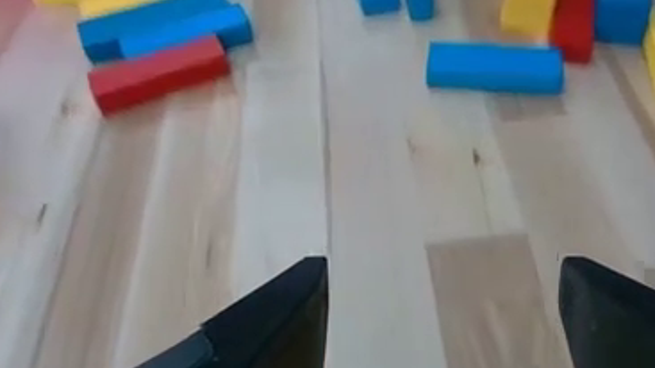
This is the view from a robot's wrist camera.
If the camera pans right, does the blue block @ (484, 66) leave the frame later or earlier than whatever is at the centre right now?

later

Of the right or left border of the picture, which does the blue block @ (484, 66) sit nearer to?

right

